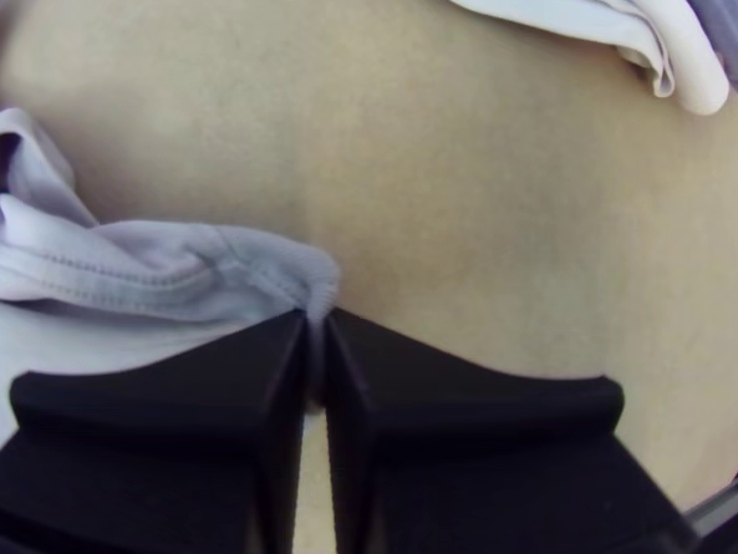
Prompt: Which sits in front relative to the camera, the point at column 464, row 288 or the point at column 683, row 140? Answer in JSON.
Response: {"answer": "point at column 464, row 288"}

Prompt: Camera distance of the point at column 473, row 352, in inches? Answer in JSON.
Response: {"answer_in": 5.7}

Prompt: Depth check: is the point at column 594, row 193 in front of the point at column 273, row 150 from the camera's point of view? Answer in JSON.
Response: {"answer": false}

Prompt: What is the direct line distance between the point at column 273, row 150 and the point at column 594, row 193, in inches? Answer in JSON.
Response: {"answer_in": 4.9}

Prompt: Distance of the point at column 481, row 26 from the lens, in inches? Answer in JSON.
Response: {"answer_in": 5.4}

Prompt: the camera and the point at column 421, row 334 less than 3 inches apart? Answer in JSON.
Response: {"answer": false}

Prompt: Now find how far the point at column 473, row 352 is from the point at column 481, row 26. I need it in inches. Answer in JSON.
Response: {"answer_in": 4.7}

